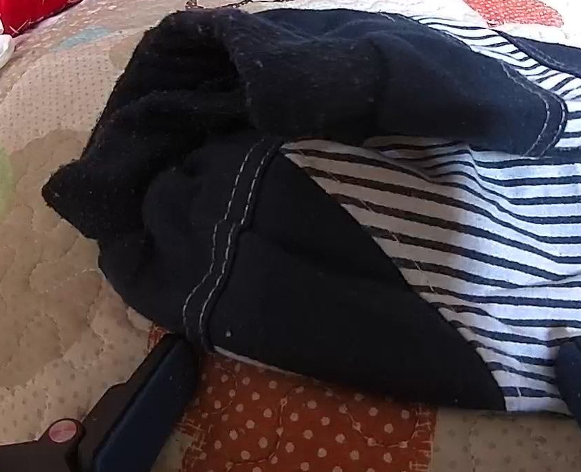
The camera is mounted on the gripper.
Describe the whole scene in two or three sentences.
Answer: A dark garment with black-and-white striped sections lies bunched up on a patterned quilt. A black gripper finger reaches in from the lower left, close to the edge of the cloth. A bit of something red shows in the top left corner.
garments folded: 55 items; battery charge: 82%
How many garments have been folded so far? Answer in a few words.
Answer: 55 items
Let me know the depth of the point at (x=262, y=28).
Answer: ~10.7 centimeters.
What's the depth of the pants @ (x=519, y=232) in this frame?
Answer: ~11.1 centimeters.
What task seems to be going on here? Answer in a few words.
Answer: Handling or folding a garment
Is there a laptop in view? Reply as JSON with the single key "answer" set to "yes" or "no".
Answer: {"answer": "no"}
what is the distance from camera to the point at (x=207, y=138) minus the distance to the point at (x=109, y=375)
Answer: ~2.4 centimeters.
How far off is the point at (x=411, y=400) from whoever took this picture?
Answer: ~9.4 centimeters.
